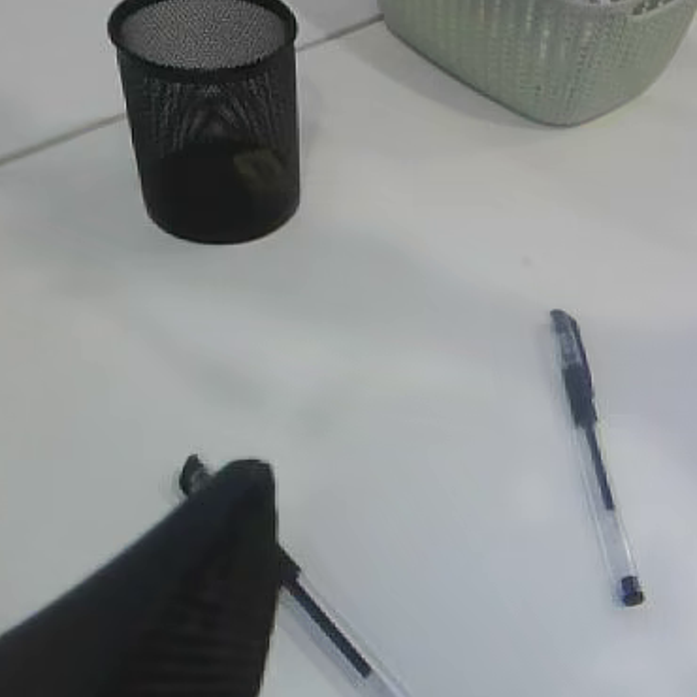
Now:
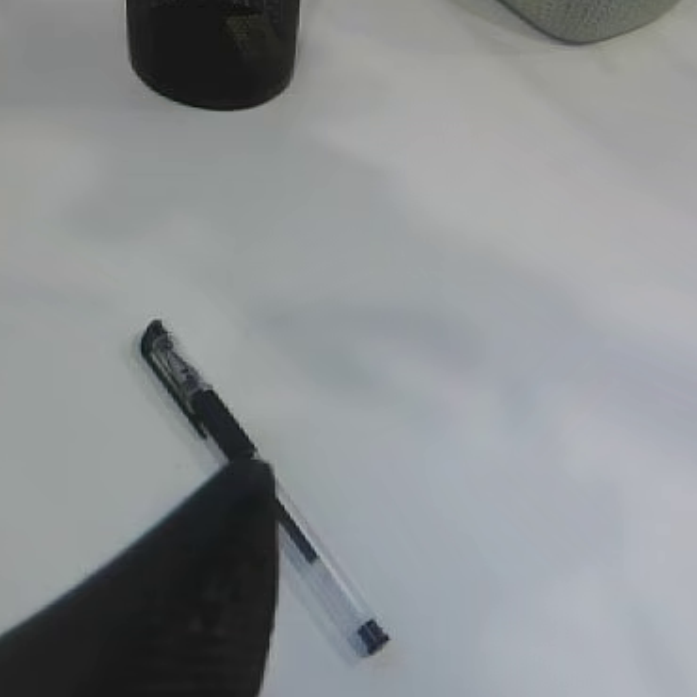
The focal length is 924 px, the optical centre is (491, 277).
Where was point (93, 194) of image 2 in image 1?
[123, 341]
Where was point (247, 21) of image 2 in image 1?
[252, 156]
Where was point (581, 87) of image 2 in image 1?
[577, 168]
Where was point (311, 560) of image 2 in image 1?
[365, 674]
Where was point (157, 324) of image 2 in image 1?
[194, 459]
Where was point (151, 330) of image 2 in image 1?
[189, 465]
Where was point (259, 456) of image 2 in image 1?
[303, 575]
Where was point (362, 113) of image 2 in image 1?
[370, 225]
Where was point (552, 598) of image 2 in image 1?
[611, 683]
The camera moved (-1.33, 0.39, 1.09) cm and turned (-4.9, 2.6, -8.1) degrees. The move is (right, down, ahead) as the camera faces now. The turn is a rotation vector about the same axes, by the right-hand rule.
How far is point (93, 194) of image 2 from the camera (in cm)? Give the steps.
In image 1: (123, 341)
Lens distortion: small
With the camera's turn undone = (123, 341) rotated by (4.9, -2.6, 8.1) degrees = (74, 206)
Parallax in x = 74 − 93 = -19 px
Pixels from centre = 74 − 491 = -417 px
Depth = (focal length × move right − pixels from centre × move ahead) ÷ parallax = (924 × (-1.33) − (-417) × 1.09) ÷ (-19) = (-1228.92 − (-454.53)) ÷ (-19) = -774.39 ÷ (-19) = 40.8 cm
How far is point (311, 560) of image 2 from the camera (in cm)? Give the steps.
In image 1: (365, 674)
Lens distortion: small
With the camera's turn undone = (365, 674) rotated by (4.9, -2.6, 8.1) degrees = (279, 563)
Parallax in x = 279 − 311 = -32 px
Pixels from centre = 279 − 491 = -212 px
Depth = (focal length × move right − pixels from centre × move ahead) ÷ parallax = (924 × (-1.33) − (-212) × 1.09) ÷ (-32) = (-1228.92 − (-231.08)) ÷ (-32) = -997.84 ÷ (-32) = 31.2 cm
